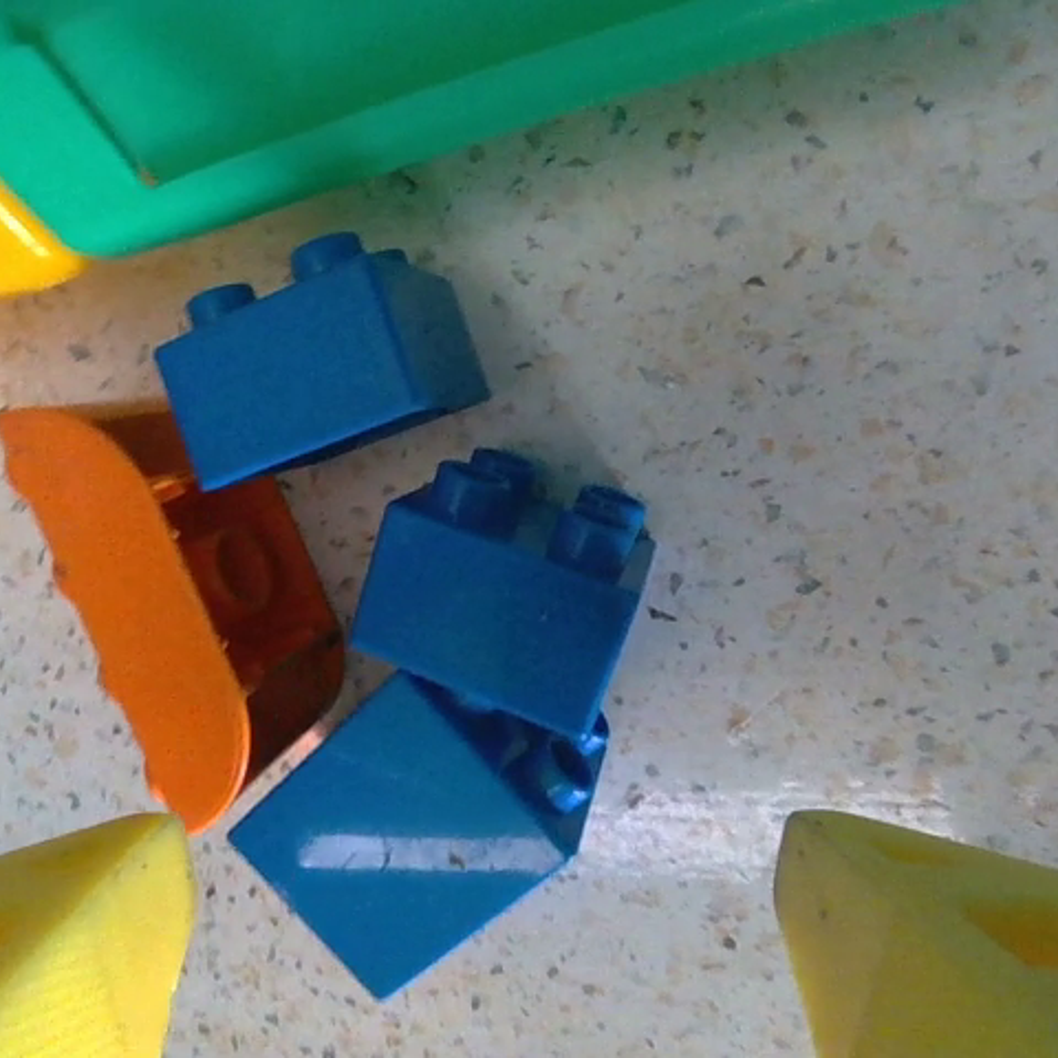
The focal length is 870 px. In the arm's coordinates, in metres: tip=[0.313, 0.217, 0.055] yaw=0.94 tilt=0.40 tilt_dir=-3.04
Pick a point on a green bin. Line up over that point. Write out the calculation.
Green bin: at (424, 89)
Spot straight below the gripper: (512, 803)
Error right in the image ≈ -0.007 m
Error up in the image ≈ 0.080 m
Image right, in the arm's axes = (cos(yaw), sin(yaw)) = (cos(0.94), sin(0.94)) = (0.590, 0.808)
Image up, in the arm's axes = (-sin(yaw), cos(yaw)) = (-0.808, 0.590)
Move = error right × image right + error up × image up = -0.007 × (0.590, 0.808) + 0.080 × (-0.808, 0.590) = (-0.069, 0.042) m
New position = tip + move = (0.313, 0.217) + (-0.069, 0.042) = (0.244, 0.259) m
Length of the move = √((-0.069)² + 0.042²) = 0.081 m
Lined up to begin with (within 0.02 m)? 0.081 ≥ 0.02, so no
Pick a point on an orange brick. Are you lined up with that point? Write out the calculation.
Orange brick: at (170, 618)
Spot straight below the gripper: (512, 803)
Error right in the image ≈ -0.045 m
Error up in the image ≈ 0.021 m
Image right, in the arm's axes = (cos(yaw), sin(yaw)) = (cos(0.94), sin(0.94)) = (0.590, 0.808)
Image up, in the arm's axes = (-sin(yaw), cos(yaw)) = (-0.808, 0.590)
Move = error right × image right + error up × image up = -0.045 × (0.590, 0.808) + 0.021 × (-0.808, 0.590) = (-0.044, -0.024) m
New position = tip + move = (0.313, 0.217) + (-0.044, -0.024) = (0.269, 0.193) m
Length of the move = √((-0.044)² + (-0.024)²) = 0.050 m
Lined up (within 0.02 m)? 0.050 ≥ 0.02, so no
